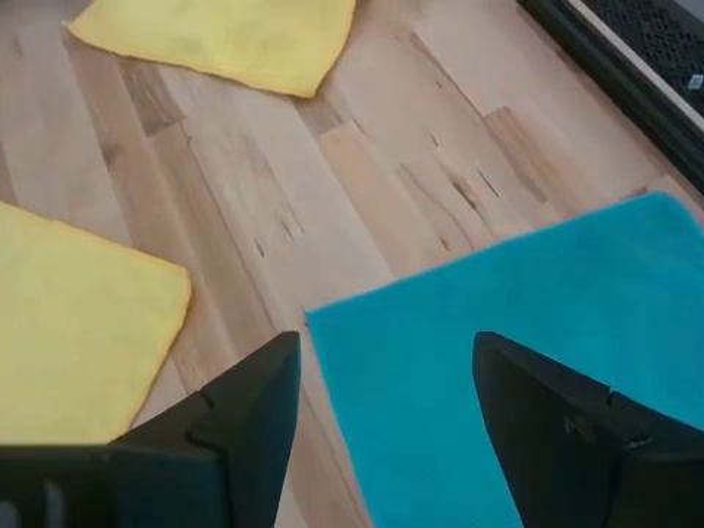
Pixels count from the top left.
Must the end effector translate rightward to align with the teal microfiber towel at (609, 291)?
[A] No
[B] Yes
[B] Yes
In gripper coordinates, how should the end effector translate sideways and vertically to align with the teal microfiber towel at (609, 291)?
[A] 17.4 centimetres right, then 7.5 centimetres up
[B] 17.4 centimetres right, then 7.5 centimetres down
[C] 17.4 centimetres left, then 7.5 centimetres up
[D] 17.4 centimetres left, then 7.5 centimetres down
[B] 17.4 centimetres right, then 7.5 centimetres down
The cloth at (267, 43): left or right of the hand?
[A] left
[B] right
[A] left
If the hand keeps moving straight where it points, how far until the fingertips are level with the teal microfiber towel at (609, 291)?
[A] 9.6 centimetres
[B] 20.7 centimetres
[B] 20.7 centimetres
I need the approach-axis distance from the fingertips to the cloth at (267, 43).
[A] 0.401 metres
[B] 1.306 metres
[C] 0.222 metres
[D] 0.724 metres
[A] 0.401 metres
